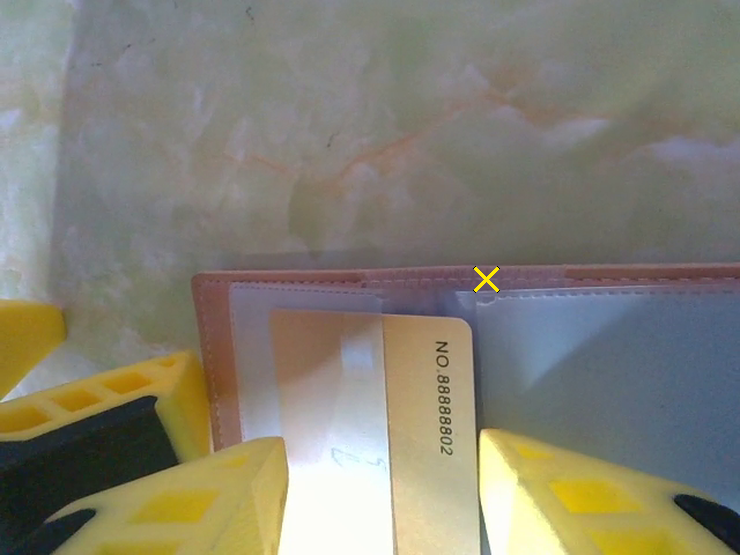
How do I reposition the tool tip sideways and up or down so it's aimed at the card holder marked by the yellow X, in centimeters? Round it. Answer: 2 cm right; 3 cm up
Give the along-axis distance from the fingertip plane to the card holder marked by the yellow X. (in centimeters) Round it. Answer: About 2 cm
